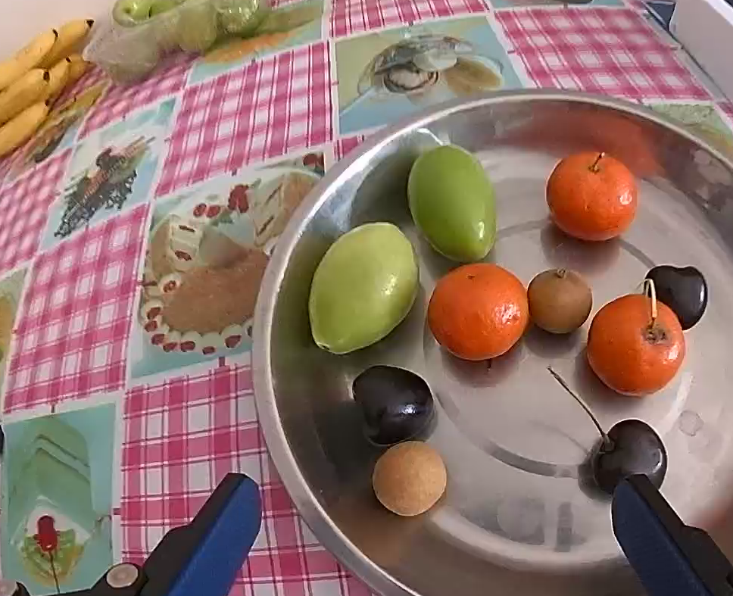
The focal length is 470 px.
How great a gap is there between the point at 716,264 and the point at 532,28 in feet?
0.721

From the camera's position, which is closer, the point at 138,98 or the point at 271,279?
the point at 271,279

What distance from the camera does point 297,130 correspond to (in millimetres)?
272

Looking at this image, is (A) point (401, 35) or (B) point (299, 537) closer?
(B) point (299, 537)

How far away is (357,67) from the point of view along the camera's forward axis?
11.51 inches

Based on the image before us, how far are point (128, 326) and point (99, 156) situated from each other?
18.8cm

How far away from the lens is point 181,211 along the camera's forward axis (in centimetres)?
26.1

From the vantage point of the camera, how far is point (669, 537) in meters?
0.066

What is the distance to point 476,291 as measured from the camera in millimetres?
157

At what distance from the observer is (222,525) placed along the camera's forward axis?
0.285 ft

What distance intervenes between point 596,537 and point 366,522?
0.272 ft

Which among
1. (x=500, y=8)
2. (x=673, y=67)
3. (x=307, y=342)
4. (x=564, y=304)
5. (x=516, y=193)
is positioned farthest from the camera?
(x=500, y=8)

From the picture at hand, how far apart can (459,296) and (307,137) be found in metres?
0.159

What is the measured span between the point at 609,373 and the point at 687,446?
0.049 m

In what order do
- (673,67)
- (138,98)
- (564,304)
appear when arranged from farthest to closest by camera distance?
(138,98) → (673,67) → (564,304)

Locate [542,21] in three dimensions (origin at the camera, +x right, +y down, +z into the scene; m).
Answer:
(0.121, -0.212, 0.285)

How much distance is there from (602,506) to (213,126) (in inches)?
12.50

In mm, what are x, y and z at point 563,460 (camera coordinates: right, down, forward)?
(71, 59, 151)

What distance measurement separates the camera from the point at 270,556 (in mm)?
158

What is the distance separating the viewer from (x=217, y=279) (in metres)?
0.230

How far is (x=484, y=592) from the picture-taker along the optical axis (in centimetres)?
12.0

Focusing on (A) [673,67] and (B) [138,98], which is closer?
(A) [673,67]

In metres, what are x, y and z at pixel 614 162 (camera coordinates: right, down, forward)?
(0.101, -0.060, 0.169)
